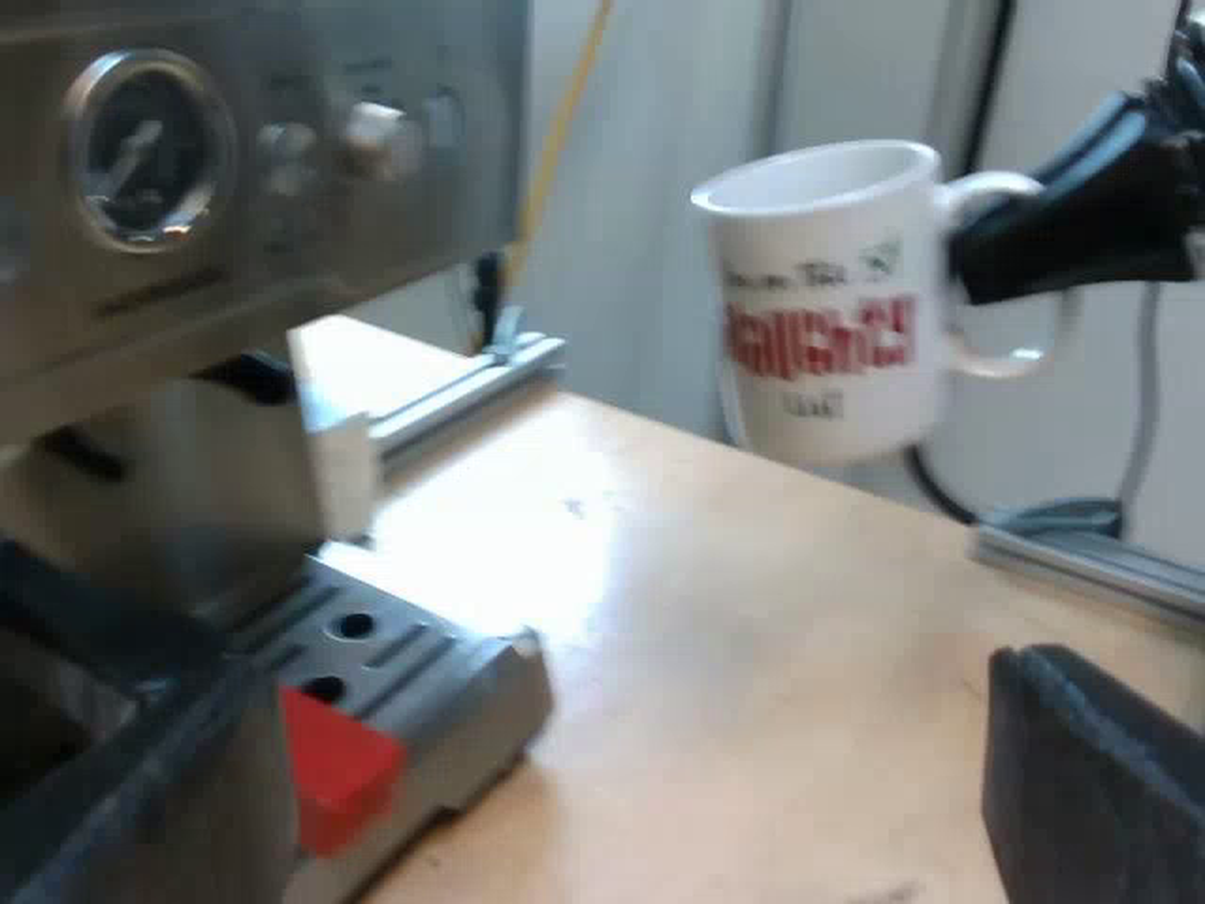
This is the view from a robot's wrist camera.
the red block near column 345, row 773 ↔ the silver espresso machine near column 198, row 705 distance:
12.3cm
